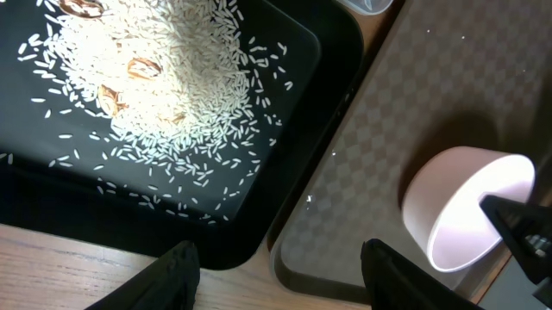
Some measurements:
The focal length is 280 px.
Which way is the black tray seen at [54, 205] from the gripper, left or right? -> Left
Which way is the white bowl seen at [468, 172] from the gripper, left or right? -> Right
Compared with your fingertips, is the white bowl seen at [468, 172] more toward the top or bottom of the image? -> Top
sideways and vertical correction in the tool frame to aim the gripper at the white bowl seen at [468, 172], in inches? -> 6.4 in right, 1.7 in down
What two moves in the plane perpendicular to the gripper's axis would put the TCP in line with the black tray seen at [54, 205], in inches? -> 5.4 in left, 1.2 in down
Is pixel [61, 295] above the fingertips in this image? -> No
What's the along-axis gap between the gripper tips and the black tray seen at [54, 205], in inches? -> 2.7 in
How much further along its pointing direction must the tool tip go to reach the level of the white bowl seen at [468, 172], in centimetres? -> 13.4 cm
